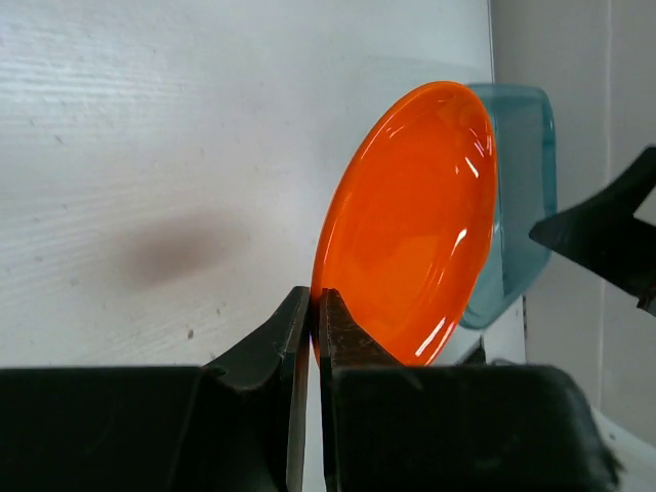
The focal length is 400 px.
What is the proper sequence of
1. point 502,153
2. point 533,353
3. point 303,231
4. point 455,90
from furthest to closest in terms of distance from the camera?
point 533,353 > point 502,153 > point 303,231 > point 455,90

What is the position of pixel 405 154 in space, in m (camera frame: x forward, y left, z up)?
(0.157, -0.029, 0.038)

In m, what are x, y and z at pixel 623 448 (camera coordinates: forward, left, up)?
(0.429, -0.317, -0.213)

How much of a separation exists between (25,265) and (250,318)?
145 millimetres

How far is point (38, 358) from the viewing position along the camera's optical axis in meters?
0.202

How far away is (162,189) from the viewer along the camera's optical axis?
24.6cm

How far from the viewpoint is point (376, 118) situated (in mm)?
405

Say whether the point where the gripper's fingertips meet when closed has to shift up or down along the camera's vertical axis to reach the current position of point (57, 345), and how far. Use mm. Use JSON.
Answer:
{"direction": "down", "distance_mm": 33}

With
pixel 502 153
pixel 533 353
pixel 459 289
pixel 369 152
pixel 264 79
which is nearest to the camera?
pixel 369 152

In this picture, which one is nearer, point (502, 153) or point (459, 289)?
point (459, 289)

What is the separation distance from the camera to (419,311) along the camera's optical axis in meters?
0.200

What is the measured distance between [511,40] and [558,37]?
0.069m

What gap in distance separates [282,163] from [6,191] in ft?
0.580

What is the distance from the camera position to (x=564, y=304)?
0.720 metres

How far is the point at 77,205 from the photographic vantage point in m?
0.212

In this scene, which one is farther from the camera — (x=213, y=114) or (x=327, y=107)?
(x=327, y=107)

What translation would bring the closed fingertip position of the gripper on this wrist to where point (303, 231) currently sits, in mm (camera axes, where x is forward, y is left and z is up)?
(188, 17, 34)

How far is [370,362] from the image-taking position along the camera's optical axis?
79mm

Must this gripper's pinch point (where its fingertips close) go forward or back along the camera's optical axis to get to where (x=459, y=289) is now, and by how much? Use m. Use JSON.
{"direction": "forward", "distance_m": 0.076}

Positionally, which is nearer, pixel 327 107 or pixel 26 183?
pixel 26 183

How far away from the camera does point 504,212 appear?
66.4 cm

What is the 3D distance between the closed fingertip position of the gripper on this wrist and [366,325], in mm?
34

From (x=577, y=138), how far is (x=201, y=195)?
0.622 metres

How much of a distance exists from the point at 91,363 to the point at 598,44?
0.736m

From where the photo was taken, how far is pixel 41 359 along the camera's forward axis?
0.203 m

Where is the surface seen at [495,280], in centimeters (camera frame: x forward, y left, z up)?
(66.5, -27.4, -4.7)

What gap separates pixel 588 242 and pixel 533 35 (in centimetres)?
49.8
